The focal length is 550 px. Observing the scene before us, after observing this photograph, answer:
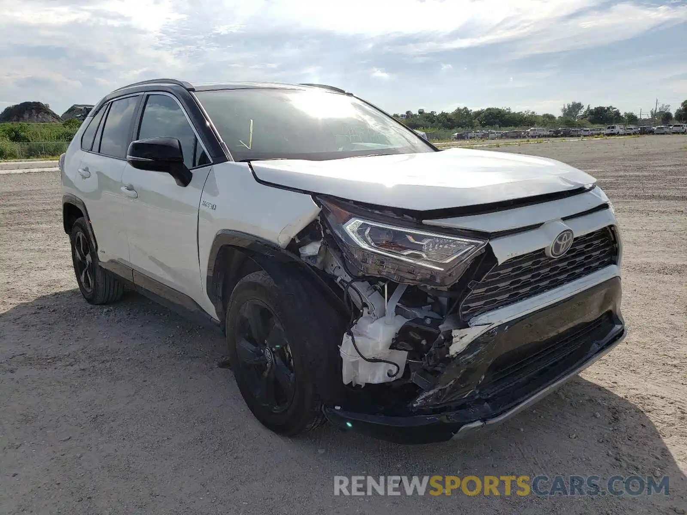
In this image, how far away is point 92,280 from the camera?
202 inches

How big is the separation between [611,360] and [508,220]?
1962 mm

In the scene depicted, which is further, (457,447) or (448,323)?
(457,447)

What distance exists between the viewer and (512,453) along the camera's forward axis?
275 centimetres

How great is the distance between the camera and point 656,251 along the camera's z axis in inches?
244

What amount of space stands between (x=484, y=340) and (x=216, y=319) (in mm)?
1729

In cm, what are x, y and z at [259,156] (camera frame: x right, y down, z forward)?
(-48, -59, 316)

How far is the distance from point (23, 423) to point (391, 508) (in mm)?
2208

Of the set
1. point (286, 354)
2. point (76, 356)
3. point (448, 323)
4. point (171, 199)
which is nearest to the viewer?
point (448, 323)

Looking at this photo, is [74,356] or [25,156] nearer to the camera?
[74,356]

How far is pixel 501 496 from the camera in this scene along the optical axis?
246cm

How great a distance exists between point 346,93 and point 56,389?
3151mm

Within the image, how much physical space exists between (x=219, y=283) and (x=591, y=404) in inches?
88.4

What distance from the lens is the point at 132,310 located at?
5066 mm

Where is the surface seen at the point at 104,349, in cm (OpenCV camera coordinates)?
(-185, 71, 421)

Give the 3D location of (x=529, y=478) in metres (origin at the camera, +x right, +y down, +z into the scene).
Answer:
(0.87, 1.04, 2.56)

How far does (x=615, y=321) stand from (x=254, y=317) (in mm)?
1972

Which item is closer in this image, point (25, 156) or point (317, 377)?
point (317, 377)

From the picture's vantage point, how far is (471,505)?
7.93 feet

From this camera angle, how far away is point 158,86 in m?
3.91

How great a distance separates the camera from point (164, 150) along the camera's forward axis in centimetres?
301

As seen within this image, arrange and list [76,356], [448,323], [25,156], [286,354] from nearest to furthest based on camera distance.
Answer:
[448,323], [286,354], [76,356], [25,156]

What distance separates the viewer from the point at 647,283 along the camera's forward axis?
513 cm
